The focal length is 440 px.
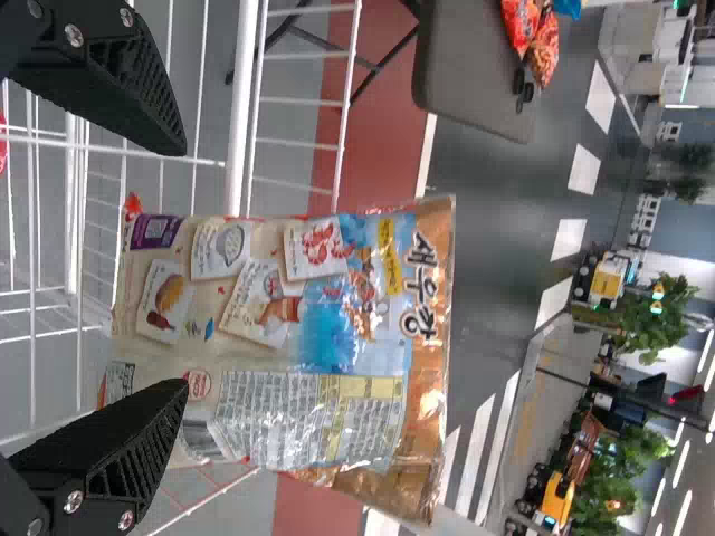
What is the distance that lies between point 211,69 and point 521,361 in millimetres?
5190

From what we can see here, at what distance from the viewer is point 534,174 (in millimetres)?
4191

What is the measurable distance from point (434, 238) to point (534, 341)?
5.96 meters

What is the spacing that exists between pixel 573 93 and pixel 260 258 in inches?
207.33

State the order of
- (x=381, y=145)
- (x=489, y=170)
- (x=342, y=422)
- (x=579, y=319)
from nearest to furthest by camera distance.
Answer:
(x=342, y=422), (x=381, y=145), (x=489, y=170), (x=579, y=319)

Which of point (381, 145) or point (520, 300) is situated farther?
point (520, 300)

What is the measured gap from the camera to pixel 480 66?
1.00 meters

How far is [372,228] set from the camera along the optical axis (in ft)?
0.82

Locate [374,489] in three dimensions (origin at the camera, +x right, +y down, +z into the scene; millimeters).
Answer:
(7, 130, 252)

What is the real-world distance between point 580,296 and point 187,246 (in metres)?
7.85

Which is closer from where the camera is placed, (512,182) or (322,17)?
(322,17)

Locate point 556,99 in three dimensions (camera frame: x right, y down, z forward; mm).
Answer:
(1871, -1599, 4208)

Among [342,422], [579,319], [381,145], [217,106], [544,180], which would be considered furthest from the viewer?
[579,319]

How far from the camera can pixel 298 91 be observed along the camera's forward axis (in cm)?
158.8

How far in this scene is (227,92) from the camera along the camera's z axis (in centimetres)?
136.3

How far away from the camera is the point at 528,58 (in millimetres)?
1157

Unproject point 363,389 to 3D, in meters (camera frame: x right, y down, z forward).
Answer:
(0.001, 0.065, 0.230)

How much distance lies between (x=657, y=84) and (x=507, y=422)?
5117 millimetres

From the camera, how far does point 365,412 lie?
0.23 m

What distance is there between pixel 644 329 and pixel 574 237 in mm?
2161

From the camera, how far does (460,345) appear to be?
3727mm

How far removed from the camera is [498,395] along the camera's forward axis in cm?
509.9

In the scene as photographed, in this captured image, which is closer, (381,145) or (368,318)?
(368,318)
